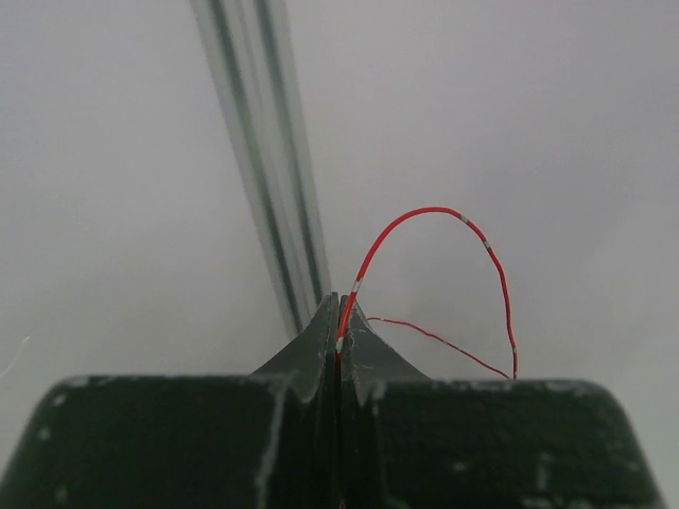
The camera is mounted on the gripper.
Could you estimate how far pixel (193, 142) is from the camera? I'd say 214mm.
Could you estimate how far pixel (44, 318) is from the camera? I'd say 171mm.
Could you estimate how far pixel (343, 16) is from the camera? I'd say 185mm.
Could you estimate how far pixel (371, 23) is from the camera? I'd say 181mm.
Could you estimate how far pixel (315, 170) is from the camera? I'd say 250mm.
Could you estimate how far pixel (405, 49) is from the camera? I'd say 180mm.
